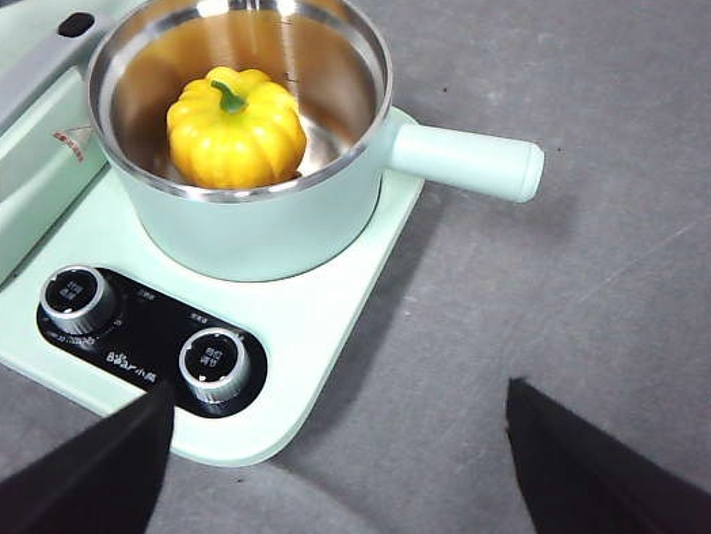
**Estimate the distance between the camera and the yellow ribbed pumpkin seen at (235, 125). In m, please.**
0.343 meters

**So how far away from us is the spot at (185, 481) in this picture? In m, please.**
0.348 meters

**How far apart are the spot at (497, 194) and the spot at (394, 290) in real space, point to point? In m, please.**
0.115 meters

